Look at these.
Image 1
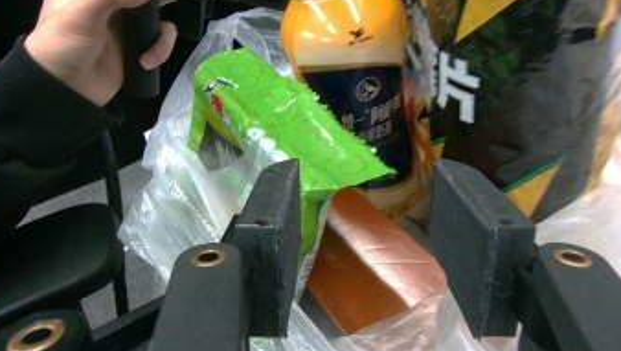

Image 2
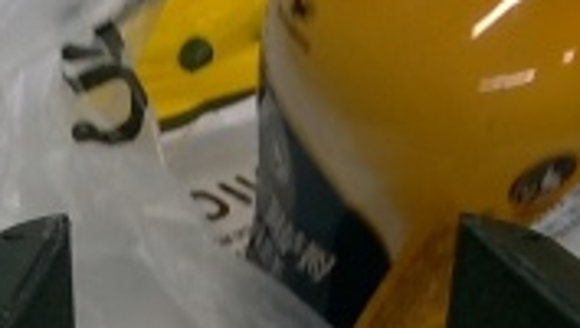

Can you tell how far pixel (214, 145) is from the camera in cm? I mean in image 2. 26.8 centimetres
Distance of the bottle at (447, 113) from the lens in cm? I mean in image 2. 10.4 centimetres
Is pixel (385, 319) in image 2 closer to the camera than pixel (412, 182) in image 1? Yes
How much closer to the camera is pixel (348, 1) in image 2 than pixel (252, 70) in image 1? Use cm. 7.2 centimetres
